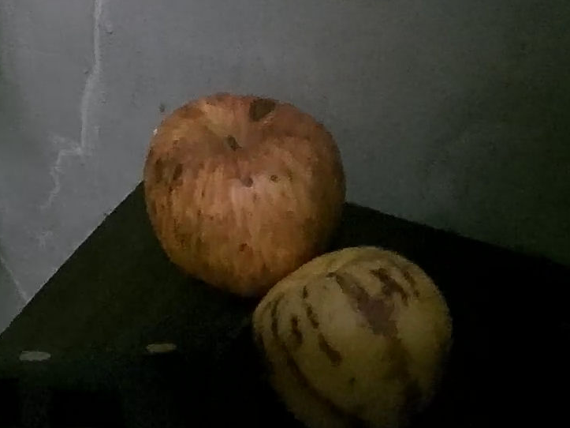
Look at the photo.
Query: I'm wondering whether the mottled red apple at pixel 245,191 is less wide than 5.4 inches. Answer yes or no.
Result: yes
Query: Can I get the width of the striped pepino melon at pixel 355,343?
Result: Measured across, the striped pepino melon at pixel 355,343 comes to 1.9 inches.
